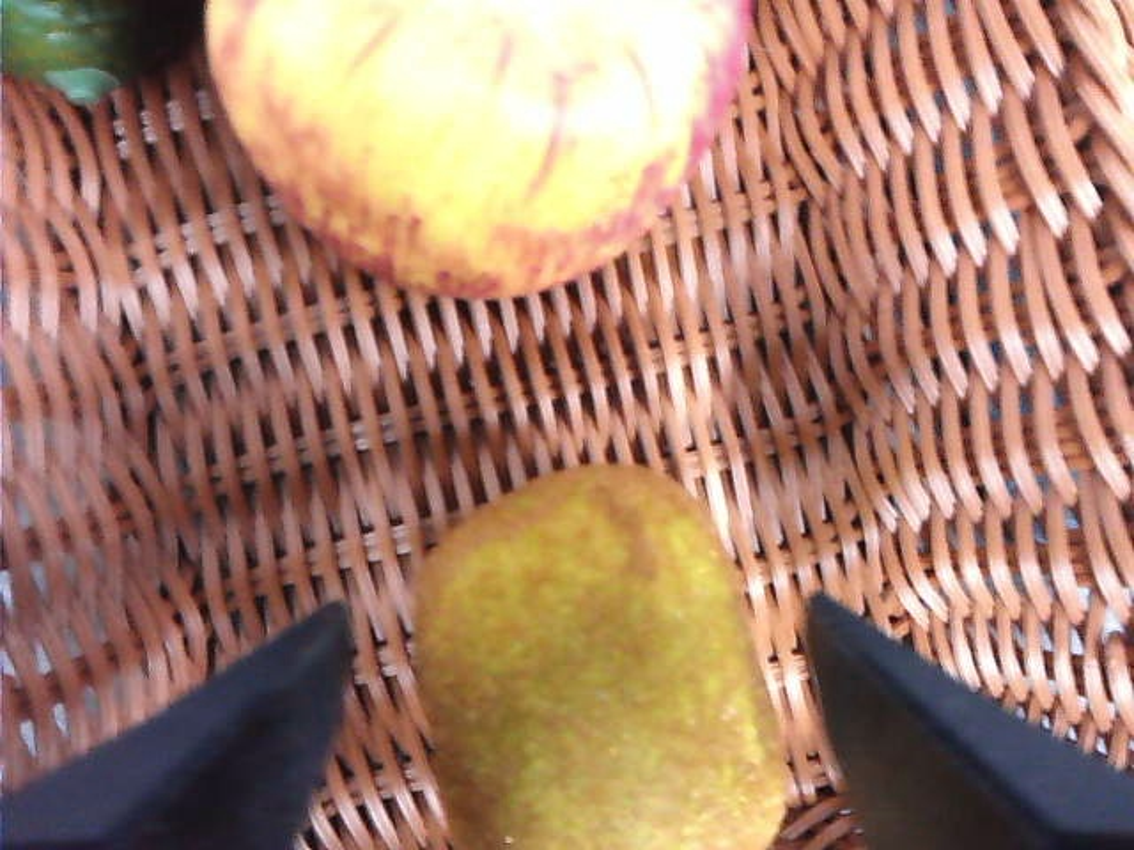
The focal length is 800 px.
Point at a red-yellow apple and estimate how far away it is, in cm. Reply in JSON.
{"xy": [481, 124], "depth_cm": 8.8}
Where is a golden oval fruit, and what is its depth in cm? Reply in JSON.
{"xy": [596, 654], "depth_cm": 10.6}
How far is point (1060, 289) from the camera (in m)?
0.121
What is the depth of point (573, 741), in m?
0.106
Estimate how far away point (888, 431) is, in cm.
15.4
